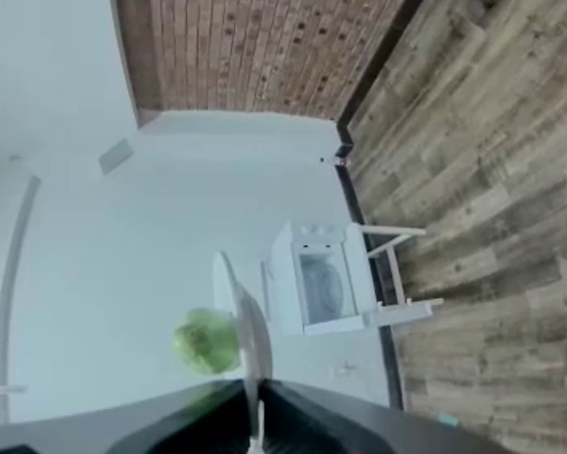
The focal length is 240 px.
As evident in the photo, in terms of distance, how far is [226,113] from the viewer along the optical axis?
147.1 centimetres

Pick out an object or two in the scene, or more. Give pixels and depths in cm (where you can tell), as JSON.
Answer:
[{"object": "plate", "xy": [249, 331]}, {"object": "green stem", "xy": [205, 342], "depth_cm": 9.7}]

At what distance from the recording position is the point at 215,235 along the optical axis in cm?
123.7

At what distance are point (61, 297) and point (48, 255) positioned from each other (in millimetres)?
254

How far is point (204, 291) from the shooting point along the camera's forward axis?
42.93 inches

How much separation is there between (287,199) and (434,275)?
2.925ft

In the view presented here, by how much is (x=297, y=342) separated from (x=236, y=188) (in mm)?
912

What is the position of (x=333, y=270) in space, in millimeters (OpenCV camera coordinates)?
(217, 182, 1015)

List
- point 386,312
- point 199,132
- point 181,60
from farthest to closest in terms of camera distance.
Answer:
point 199,132 → point 181,60 → point 386,312

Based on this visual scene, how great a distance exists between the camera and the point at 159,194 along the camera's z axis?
1.257 metres

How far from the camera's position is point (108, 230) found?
1086mm

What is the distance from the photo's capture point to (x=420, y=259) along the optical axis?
112.1 cm

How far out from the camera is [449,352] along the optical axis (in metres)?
0.893

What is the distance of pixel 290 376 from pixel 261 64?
5.274 ft

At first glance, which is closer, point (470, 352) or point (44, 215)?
point (470, 352)

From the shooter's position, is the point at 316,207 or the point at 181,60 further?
the point at 316,207

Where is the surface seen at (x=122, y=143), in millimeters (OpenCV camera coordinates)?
(-920, -509, 1213)

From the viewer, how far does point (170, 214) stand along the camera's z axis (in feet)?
4.014
